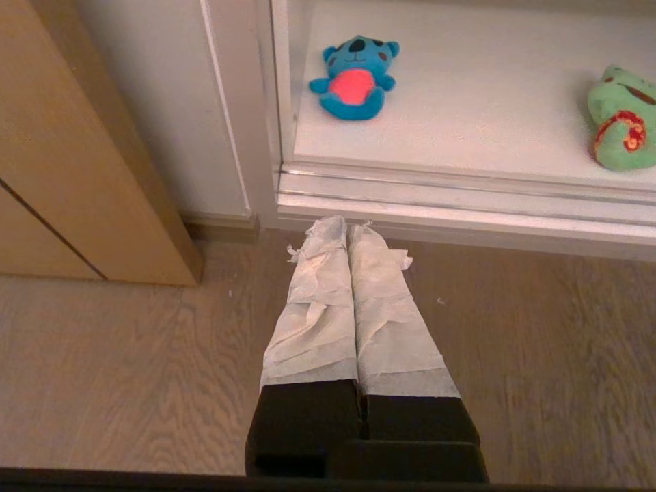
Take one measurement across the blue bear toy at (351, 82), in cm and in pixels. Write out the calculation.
Actual size ≈ 15.3 cm
Edges: (345, 119), (361, 35)
Apparent size = √((361 − 345)² + (119 − 35)²) = 86 px
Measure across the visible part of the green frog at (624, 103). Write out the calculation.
Actual size ≈ 17.1 cm
Edges: (621, 68), (632, 168)
Apparent size = √((632 − 621)² + (168 − 68)²) = 101 px
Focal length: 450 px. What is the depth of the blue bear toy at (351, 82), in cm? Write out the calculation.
Distance = focal length × actual size / apparent size = 450 × 15.3 / 86 = 80.1 cm
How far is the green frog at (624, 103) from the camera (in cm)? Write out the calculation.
Distance = focal length × actual size / apparent size = 450 × 17.1 / 101 = 76.2 cm
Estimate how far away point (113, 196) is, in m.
0.484
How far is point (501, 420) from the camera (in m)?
0.657
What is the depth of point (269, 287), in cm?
74.3
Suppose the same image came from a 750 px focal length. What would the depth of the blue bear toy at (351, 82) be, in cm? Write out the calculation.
Distance = focal length × actual size / apparent size = 750 × 15.3 / 86 = 133.4 cm
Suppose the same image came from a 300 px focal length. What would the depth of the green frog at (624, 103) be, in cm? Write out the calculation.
Distance = focal length × actual size / apparent size = 300 × 17.1 / 101 = 50.8 cm
